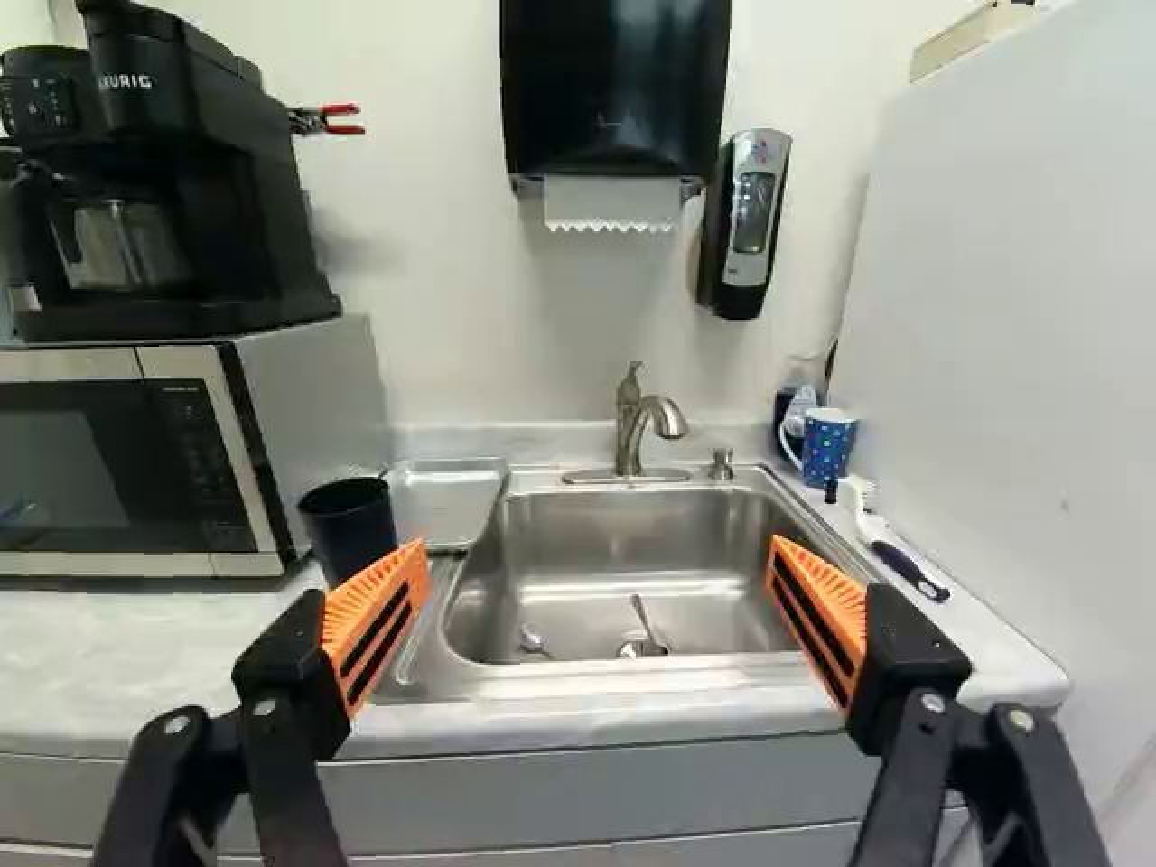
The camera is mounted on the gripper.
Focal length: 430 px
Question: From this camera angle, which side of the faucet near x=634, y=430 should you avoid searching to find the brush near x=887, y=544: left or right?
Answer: Left

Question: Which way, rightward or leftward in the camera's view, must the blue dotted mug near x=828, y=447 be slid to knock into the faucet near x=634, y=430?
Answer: Leftward

